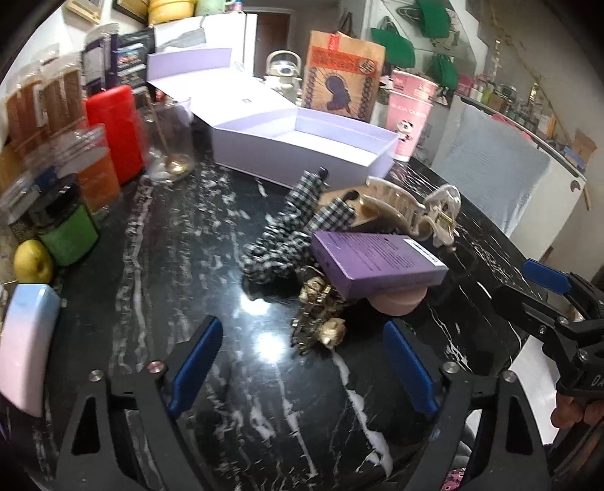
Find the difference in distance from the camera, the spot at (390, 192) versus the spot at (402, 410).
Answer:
7.1 cm
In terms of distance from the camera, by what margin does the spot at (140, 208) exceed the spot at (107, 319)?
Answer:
9.8 cm
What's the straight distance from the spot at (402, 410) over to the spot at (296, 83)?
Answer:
70.9 cm
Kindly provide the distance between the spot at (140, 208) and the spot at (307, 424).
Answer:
27.9 cm
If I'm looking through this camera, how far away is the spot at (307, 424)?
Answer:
10.7 cm
